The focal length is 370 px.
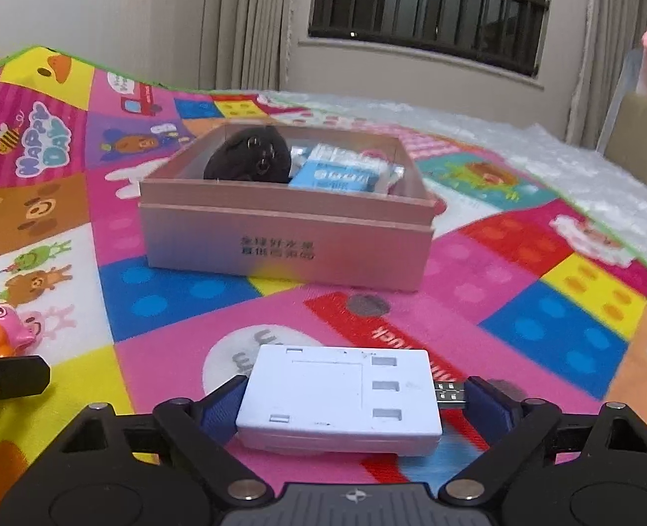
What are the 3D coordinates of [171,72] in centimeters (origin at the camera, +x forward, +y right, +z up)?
(156.1, -76.8, 95.3)

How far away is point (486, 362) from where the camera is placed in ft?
0.624

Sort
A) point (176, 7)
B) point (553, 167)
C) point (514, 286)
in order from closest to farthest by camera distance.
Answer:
1. point (514, 286)
2. point (553, 167)
3. point (176, 7)

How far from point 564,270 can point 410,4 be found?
2.165 metres

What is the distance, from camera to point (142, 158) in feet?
1.599

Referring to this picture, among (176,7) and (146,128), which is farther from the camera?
(176,7)

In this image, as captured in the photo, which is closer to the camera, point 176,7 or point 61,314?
point 61,314

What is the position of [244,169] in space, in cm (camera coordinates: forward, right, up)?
(28.7, -6.4, 7.5)

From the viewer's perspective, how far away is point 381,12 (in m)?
1.821

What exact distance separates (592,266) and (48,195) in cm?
63.4

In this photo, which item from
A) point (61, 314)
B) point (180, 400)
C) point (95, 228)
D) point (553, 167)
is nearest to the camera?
point (180, 400)

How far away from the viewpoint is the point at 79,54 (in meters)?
0.944

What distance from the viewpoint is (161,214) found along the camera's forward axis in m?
0.232

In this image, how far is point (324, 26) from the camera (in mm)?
1866

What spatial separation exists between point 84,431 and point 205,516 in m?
0.046

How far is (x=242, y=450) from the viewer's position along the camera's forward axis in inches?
5.31

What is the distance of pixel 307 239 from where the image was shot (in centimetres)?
23.5

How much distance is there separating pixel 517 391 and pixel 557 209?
0.379 meters

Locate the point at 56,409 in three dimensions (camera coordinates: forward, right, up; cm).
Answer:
(14.0, -13.7, -6.9)

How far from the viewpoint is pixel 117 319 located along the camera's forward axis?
0.203 metres

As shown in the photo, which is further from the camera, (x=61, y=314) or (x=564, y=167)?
(x=564, y=167)

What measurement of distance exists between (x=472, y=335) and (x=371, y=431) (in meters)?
0.132

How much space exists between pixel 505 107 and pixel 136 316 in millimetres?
2286
